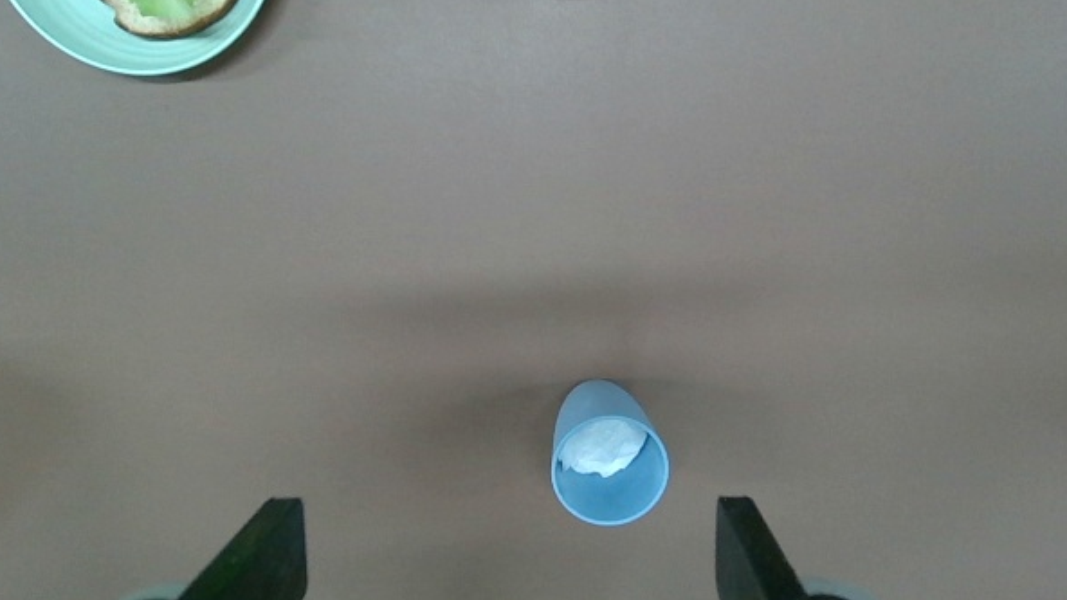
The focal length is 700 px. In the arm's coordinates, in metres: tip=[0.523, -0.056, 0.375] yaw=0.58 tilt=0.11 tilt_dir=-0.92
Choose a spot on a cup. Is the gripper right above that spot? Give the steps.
Cup: pixel (620, 498)
Spot straight below the gripper: (540, 233)
Error right in the picture ≈ 0.056 m
Error up in the picture ≈ -0.180 m
Picture right, in the arm's axes = (cos(yaw), sin(yaw)) = (cos(0.58), sin(0.58)) = (0.836, 0.548)
Picture up, in the arm's axes = (-sin(yaw), cos(yaw)) = (-0.548, 0.836)
Move = error right · picture right + error up · picture up = 0.056 · (0.836, 0.548) + (-0.180) · (-0.548, 0.836) = (0.145, -0.120) m
Goal = tip + move = (0.523, -0.056) + (0.145, -0.120) = (0.668, -0.176) m
Length of the move = √(0.145² + (-0.120)²) = 0.188 m
Lined up (within 0.02 m)? 0.188 ≥ 0.02, so no
